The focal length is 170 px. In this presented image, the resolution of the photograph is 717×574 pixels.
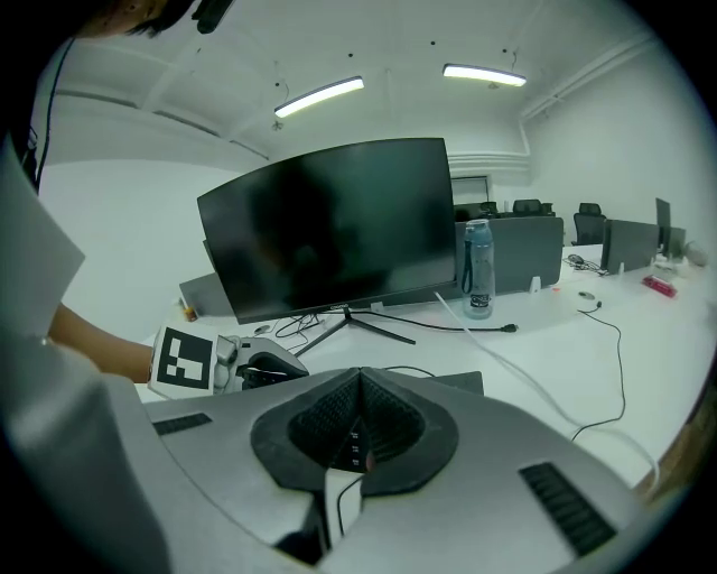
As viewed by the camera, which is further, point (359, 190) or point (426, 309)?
point (426, 309)

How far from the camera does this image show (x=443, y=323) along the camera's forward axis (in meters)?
0.410

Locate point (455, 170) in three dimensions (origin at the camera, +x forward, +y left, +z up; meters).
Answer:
(2.649, -1.744, 2.086)

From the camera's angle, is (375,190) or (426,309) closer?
(375,190)

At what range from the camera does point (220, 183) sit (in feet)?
6.294

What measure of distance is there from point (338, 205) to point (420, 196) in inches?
7.05

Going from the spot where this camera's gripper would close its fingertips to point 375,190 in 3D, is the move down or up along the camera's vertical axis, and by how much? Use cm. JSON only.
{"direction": "up", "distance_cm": 24.5}

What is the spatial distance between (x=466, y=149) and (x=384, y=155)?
11.590 feet

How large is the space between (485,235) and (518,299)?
0.241 metres

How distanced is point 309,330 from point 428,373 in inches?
16.14

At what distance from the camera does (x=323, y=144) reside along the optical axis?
9.143 ft

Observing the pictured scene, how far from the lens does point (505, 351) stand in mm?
264

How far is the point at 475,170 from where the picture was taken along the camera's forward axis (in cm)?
257.6

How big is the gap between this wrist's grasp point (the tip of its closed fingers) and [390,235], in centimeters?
31.3

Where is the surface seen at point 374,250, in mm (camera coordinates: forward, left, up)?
(381, -26, 69)

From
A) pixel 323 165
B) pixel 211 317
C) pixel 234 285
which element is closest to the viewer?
pixel 323 165

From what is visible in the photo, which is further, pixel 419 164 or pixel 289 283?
pixel 289 283

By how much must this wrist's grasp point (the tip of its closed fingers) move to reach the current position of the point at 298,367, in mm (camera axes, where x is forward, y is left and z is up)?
(107, 84, -68)

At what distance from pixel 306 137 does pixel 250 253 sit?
384.6 cm

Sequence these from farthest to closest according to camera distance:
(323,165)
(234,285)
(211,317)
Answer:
(211,317) > (234,285) > (323,165)

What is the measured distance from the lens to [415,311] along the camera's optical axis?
496mm

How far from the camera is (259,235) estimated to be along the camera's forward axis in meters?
0.356

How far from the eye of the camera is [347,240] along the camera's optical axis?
37.0cm

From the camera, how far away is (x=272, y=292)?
40.4cm

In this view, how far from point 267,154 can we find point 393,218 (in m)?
4.310

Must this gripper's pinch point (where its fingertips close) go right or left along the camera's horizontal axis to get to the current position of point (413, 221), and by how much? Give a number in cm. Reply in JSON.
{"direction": "right", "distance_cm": 12.0}

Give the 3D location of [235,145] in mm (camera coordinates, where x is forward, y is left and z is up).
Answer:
(2158, 2353, 2502)
